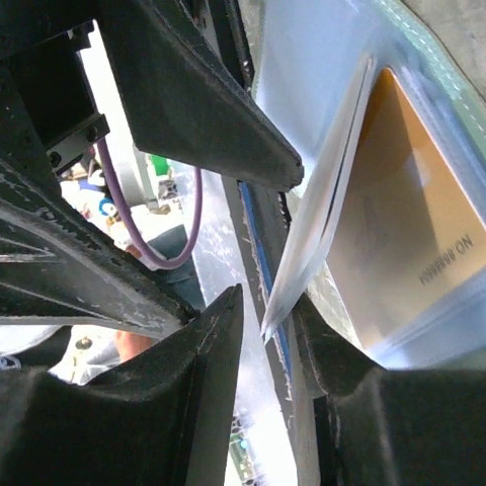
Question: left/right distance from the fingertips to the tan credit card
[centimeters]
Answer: Right 4.1 centimeters

